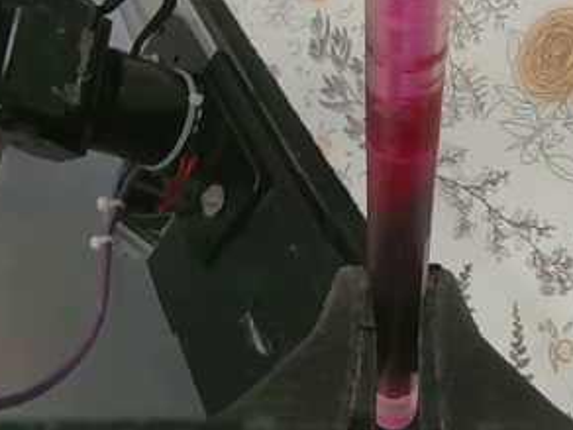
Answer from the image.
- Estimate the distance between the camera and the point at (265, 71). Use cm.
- 45.5 centimeters
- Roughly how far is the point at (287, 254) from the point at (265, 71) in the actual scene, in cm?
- 11.5 centimeters
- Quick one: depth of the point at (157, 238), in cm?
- 50.7 centimeters
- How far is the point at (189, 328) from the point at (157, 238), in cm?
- 7.6 centimeters
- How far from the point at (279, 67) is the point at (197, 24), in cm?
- 11.6 centimeters
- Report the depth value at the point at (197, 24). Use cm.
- 53.4 centimeters
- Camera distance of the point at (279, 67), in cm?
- 44.3 centimeters
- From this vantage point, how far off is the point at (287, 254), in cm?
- 40.6 centimeters
